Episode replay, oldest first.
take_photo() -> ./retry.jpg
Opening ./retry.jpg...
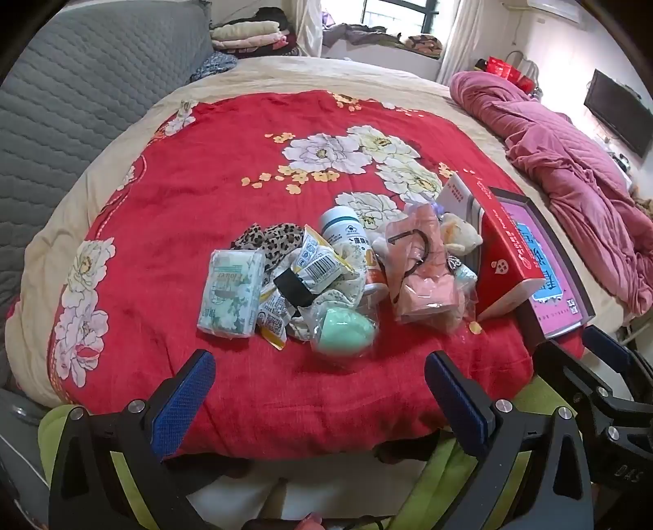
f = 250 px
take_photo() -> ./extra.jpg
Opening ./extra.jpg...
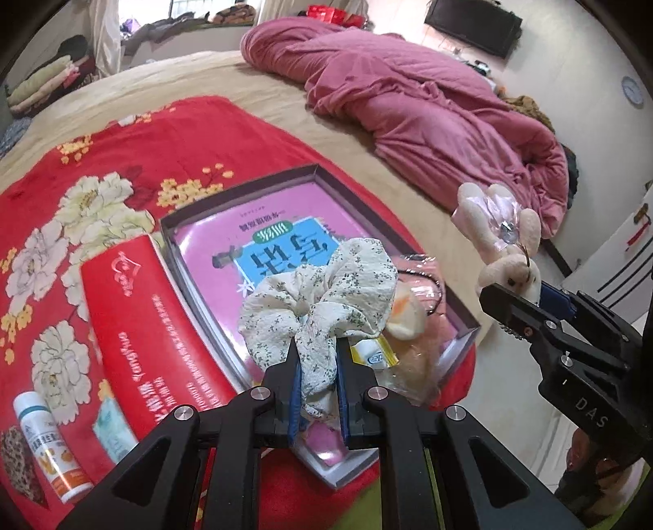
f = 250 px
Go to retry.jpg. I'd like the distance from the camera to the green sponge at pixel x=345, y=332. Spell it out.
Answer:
One hundred ninety-three millimetres
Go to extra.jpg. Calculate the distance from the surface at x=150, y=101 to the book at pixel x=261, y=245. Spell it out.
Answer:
Six hundred seventy-nine millimetres
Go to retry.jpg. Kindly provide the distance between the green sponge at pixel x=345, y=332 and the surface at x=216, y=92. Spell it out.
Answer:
Eight hundred ninety-eight millimetres
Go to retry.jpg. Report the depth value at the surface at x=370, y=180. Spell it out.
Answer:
Three hundred seventy-five millimetres
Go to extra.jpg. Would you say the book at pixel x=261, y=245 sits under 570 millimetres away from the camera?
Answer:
Yes
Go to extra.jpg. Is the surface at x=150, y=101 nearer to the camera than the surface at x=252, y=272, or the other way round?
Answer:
The surface at x=252, y=272
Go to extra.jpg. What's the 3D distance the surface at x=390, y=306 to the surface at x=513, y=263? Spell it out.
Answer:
Eighty-one millimetres
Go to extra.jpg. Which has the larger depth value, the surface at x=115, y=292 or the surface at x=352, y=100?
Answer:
The surface at x=352, y=100
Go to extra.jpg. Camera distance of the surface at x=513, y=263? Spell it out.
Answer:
One hundred sixteen millimetres
